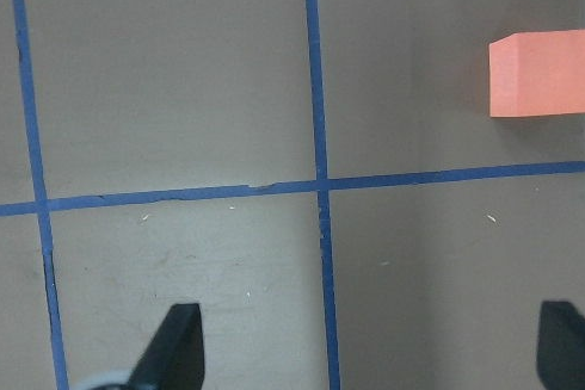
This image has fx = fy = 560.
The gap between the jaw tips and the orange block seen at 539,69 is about 12.7 in.
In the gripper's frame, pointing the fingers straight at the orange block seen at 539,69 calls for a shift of 5.5 in right and 2.5 in up.
